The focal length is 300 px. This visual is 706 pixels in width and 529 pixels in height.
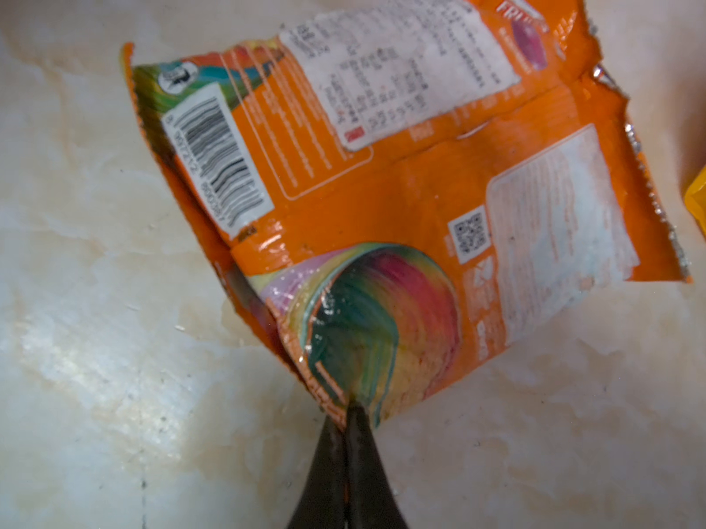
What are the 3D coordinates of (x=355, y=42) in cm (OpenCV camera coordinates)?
(0.1, -5.8, 8.0)

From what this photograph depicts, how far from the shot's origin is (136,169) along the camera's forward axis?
0.296ft

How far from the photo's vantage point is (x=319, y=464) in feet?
0.233

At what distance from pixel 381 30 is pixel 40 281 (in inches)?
4.71

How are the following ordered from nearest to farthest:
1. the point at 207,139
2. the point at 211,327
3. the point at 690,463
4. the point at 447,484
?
the point at 207,139 → the point at 211,327 → the point at 447,484 → the point at 690,463

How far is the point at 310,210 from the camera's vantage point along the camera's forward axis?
0.252 ft

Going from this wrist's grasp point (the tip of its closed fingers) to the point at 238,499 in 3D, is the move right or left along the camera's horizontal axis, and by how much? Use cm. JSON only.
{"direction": "left", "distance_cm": 3.3}

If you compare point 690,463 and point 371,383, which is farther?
point 690,463

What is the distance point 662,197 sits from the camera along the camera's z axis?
0.496 ft

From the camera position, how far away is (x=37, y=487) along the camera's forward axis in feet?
0.271

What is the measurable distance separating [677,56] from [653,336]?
0.140 m

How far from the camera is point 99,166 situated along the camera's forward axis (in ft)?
0.288

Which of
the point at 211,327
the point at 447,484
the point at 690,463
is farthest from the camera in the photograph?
the point at 690,463

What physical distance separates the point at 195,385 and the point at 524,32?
149 mm

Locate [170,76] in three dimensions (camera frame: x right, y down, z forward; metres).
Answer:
(-0.049, -0.047, 0.076)

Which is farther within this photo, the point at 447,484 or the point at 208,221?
the point at 447,484

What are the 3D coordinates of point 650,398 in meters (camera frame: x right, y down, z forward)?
(0.138, 0.058, 0.145)

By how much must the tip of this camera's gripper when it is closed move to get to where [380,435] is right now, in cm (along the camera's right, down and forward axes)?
(1.3, 1.1, 1.3)

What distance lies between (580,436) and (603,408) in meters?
0.016

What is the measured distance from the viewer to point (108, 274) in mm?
88

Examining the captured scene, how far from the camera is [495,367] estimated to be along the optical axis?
0.123 m

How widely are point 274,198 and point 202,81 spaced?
3.4cm

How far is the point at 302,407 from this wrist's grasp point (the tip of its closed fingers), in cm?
1.5

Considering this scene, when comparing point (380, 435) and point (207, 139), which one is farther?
point (380, 435)

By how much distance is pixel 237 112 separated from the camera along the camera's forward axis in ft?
0.242

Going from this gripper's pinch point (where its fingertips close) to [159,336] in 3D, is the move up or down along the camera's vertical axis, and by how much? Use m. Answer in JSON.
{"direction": "up", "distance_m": 0.025}

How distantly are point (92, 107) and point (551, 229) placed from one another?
15.2 centimetres
